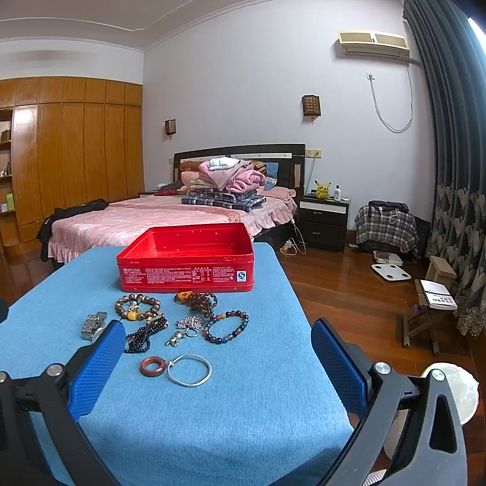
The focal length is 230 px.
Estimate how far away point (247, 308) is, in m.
0.345
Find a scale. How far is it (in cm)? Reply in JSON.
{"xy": [390, 270], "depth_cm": 147.6}
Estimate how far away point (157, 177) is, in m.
3.611
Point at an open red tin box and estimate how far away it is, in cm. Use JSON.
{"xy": [187, 263], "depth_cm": 37.4}
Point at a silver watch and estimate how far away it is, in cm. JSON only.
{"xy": [92, 325], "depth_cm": 27.9}
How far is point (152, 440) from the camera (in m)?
0.144
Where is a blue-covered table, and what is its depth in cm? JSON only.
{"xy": [256, 374], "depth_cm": 22.1}
